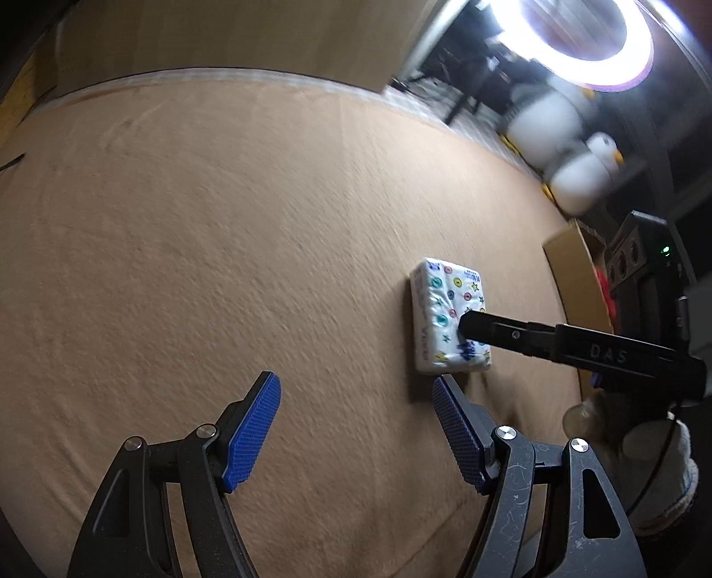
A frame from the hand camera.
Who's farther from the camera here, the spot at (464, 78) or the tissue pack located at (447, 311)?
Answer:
spot at (464, 78)
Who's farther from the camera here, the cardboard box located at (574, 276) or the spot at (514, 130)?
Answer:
spot at (514, 130)
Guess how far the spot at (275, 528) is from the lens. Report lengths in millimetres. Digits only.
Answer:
105
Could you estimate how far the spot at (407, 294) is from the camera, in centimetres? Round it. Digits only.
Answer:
19
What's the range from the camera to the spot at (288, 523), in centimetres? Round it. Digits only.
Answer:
11
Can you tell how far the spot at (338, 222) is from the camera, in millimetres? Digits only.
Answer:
192
